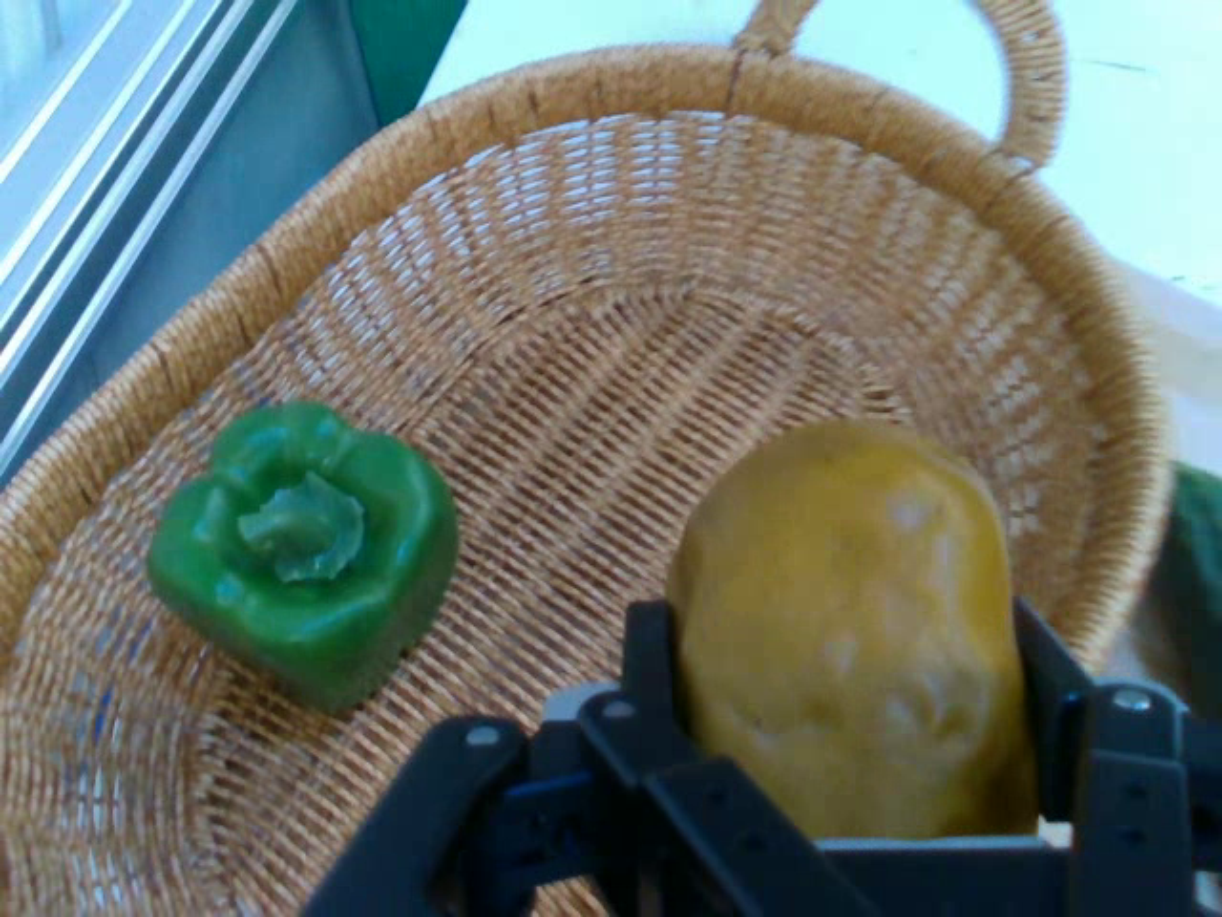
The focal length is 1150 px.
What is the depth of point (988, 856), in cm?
11.0
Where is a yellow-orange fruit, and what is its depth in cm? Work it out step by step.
Position in the image: (848, 650)
Endpoints: (678, 658), (1010, 617)
Span in the image = √((1010 - 678)² + (658 - 617)²) = 335 px
True span ≈ 4.5 cm
Distance = focal length · true span / span in the image = 1150 · 4.5 / 335 = 15.4 cm
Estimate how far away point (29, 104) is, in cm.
52.9
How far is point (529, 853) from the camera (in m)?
0.130
